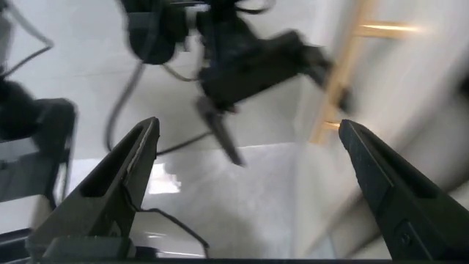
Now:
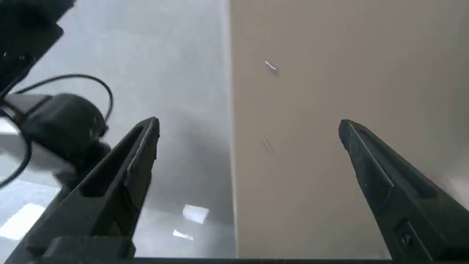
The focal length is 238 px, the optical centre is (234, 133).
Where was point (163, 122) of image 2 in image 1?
[82, 64]
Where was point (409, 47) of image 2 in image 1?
out of view
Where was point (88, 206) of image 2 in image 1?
on the gripper
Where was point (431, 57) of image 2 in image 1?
out of view
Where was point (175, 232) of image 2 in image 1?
hidden
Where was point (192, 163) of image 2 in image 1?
[126, 102]
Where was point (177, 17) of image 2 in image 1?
out of view
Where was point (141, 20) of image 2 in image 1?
out of view
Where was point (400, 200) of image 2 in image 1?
on the gripper
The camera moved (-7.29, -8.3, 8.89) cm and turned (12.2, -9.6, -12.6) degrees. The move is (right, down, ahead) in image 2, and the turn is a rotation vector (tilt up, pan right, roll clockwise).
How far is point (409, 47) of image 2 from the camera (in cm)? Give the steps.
In image 1: out of view, so can't triangulate
Estimated depth: about 31.5 cm
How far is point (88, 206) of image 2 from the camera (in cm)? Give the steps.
In image 1: it moves with the camera, so can't triangulate
Estimated depth: about 7.2 cm
